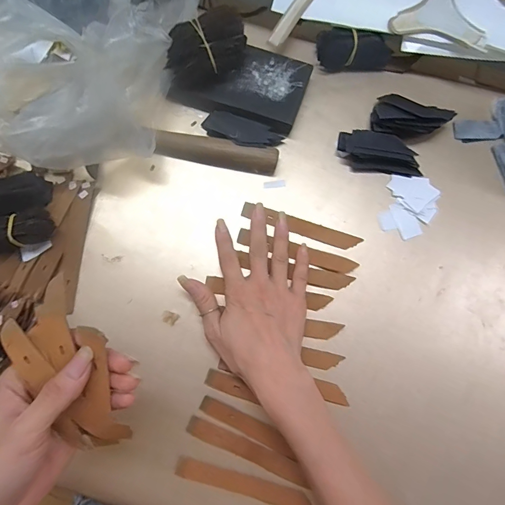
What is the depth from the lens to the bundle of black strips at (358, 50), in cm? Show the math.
Opposite edges: (315, 53), (392, 50)
Physical size across the line of sight ≈ 8.6 cm
Size in the image = √((392 - 315)² + (53 - 50)²) = 77 px
Focal length ≈ 360 px
Depth = focal length · physical size / size in the image = 360 · 8.6 / 77 = 40.2 cm
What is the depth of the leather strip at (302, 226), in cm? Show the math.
Opposite edges: (242, 208), (356, 245)
Physical size across the line of sight ≈ 12.5 cm
Size in the image = √((356 - 242)² + (245 - 208)²) = 120 px
Depth = focal length · physical size / size in the image = 360 · 12.5 / 120 = 37.5 cm
